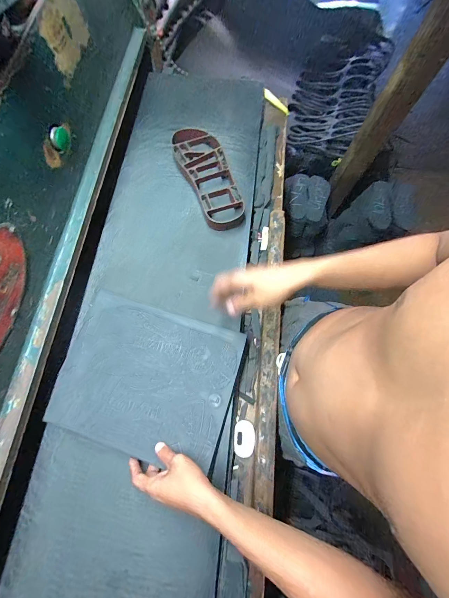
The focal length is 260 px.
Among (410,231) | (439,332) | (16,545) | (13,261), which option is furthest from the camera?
(410,231)

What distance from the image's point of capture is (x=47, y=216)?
43.4 centimetres

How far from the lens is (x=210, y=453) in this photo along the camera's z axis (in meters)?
0.459

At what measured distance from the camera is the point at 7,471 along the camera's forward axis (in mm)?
387

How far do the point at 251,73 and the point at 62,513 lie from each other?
2251 mm

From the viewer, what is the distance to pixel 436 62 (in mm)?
890

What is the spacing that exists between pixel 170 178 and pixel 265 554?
28.53 inches

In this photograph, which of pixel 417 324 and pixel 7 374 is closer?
pixel 417 324

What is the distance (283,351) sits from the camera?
570mm

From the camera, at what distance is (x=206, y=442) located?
0.467 metres

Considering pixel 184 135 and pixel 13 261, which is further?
pixel 184 135

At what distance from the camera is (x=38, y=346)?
0.431 metres

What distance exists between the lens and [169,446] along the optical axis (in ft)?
1.510

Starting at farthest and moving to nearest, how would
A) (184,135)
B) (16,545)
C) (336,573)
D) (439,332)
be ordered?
(184,135)
(16,545)
(336,573)
(439,332)

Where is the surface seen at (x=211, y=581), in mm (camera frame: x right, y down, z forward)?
(-25, 464, 450)

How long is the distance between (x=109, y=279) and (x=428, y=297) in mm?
540

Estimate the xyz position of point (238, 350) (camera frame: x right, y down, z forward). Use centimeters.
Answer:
(2.4, 10.1, 52.7)

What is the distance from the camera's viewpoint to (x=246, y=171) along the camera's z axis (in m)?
0.670

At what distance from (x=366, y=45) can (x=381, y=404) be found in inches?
94.51

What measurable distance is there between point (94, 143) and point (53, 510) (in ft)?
2.324

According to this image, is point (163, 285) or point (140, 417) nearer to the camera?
point (140, 417)

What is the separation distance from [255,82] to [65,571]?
3.784 feet

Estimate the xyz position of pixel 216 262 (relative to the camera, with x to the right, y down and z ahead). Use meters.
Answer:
(-0.021, -0.085, 0.597)
